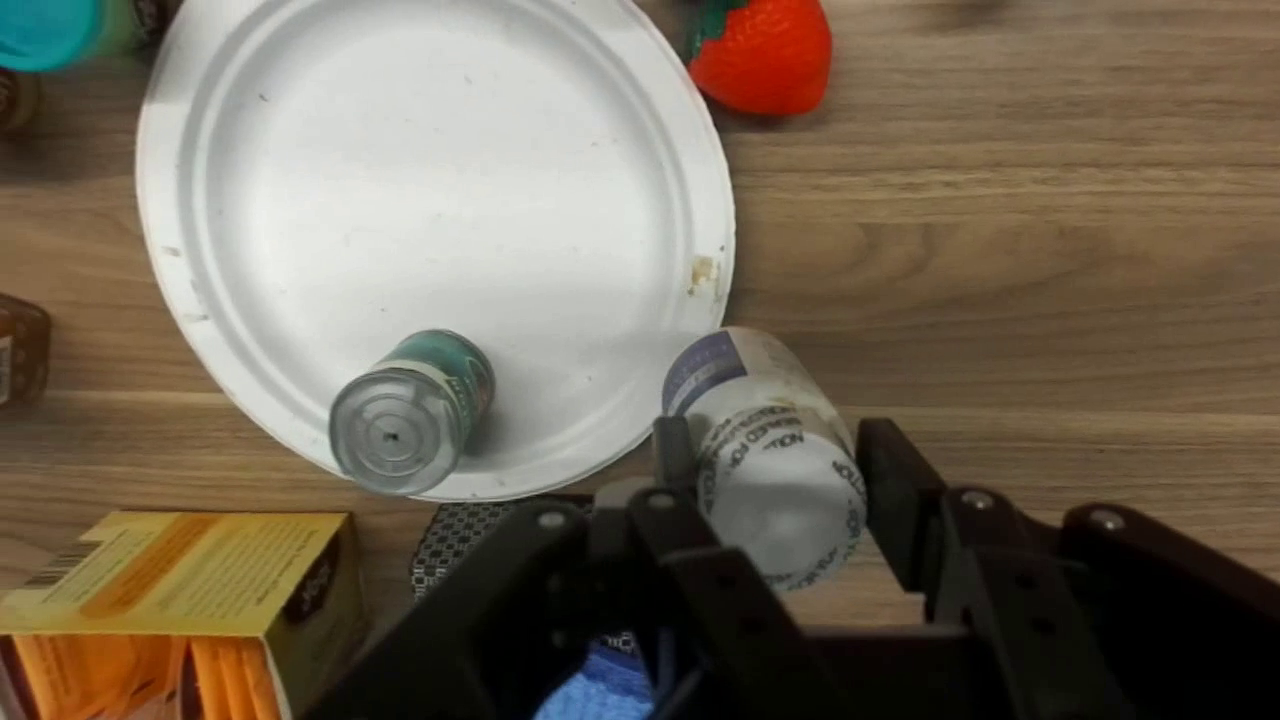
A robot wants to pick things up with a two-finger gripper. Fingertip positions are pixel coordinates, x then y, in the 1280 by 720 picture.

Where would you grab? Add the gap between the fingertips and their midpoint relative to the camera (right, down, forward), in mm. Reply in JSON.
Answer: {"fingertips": [[344, 348], [494, 454]], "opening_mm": 67, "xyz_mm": [-82, 14, 272]}

